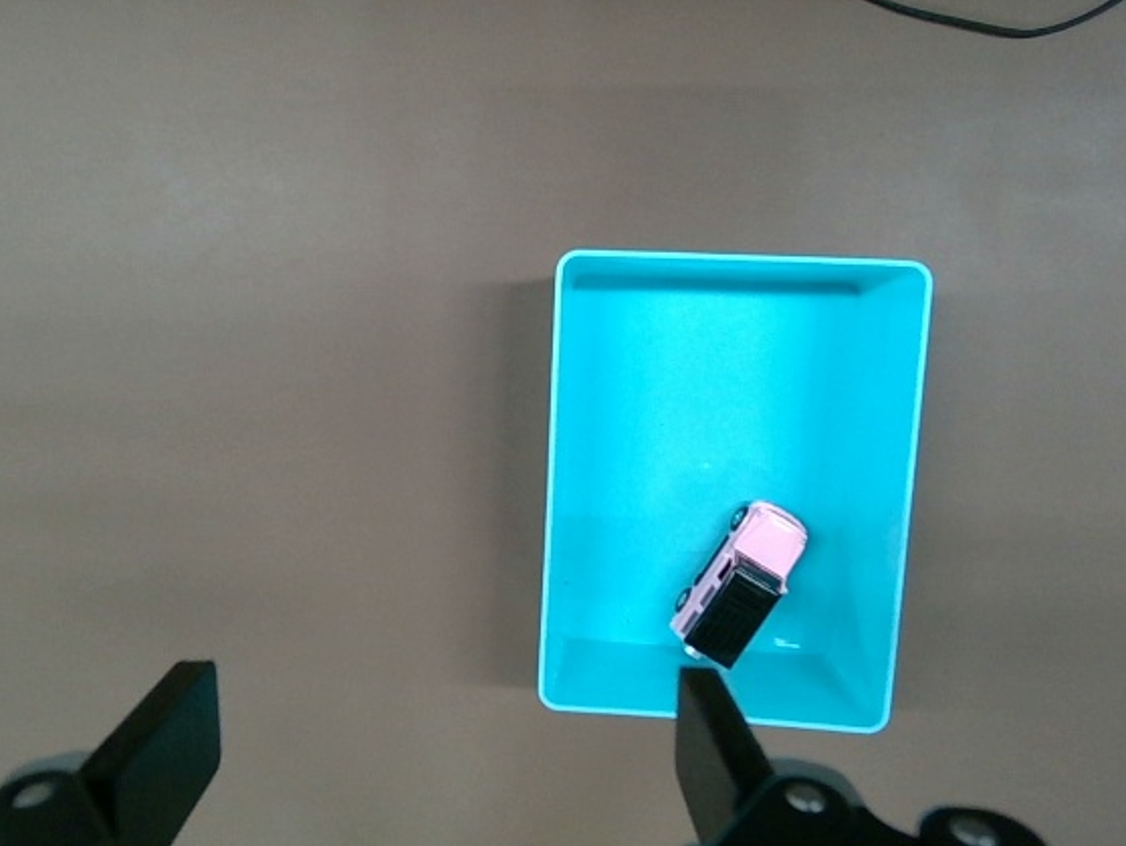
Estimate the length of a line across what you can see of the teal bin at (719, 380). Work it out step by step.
Physical size ≈ 25.2 cm
Edges: (550, 480), (911, 498)
Size in the image = √((911 - 550)² + (498 - 480)²) = 361 px
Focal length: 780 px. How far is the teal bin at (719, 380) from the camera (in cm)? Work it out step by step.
Depth = focal length · physical size / size in the image = 780 · 25.2 / 361 = 54.4 cm
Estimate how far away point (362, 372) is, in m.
0.63
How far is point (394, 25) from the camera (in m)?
0.60
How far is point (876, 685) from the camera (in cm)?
53.3
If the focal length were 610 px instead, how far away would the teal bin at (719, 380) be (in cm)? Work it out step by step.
Depth = focal length · physical size / size in the image = 610 · 25.2 / 361 = 42.6 cm
